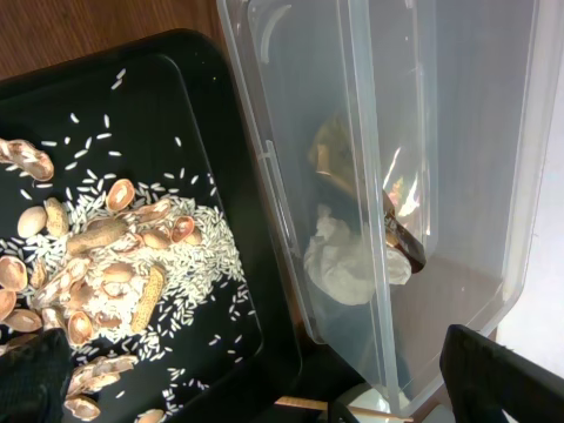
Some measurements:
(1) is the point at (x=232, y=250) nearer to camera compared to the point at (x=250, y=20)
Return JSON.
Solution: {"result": false}
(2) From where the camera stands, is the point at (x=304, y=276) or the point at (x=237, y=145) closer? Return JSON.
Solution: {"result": "point at (x=237, y=145)"}
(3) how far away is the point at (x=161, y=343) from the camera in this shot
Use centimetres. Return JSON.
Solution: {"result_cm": 26.2}
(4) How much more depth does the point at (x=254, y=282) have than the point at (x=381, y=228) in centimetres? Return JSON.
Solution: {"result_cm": 8.8}
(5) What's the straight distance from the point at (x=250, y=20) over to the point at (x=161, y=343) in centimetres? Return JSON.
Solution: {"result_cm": 21.9}
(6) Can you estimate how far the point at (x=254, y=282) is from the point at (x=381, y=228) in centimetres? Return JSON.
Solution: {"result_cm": 12.5}
